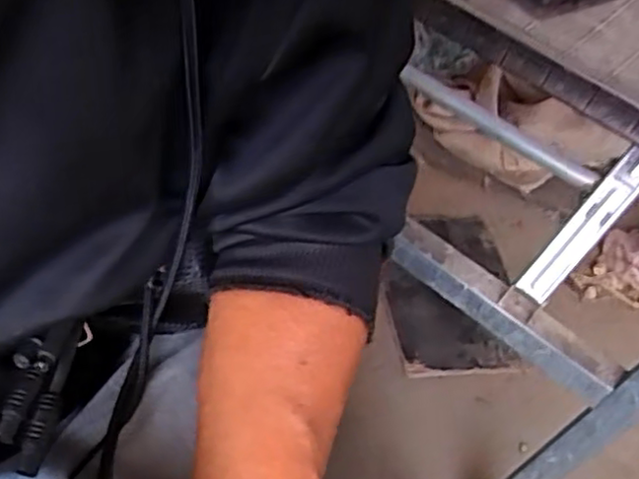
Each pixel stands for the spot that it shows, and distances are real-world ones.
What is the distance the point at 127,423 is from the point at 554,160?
1.523ft

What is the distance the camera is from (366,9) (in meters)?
0.255

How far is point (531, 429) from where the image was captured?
1.012 metres

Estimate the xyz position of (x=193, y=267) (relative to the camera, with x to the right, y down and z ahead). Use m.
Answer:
(-0.072, 0.017, 0.377)

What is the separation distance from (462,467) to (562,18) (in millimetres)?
626

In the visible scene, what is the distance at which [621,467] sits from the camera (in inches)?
39.35

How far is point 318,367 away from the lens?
32.9 centimetres

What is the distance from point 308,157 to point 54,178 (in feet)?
0.398

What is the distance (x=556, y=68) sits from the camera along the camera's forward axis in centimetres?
51.2

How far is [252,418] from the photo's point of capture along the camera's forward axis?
0.311 meters

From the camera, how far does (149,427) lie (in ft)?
1.178

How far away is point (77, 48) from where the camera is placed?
19.5cm

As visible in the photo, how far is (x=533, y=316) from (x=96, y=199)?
517 mm

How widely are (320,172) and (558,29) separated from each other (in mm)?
286

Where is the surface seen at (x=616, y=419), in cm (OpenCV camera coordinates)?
(26.2, 16.8, 65.4)

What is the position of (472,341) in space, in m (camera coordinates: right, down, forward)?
(0.223, 0.162, 1.077)

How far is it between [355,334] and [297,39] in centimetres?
15.5

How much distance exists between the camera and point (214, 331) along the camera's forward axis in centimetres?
35.2
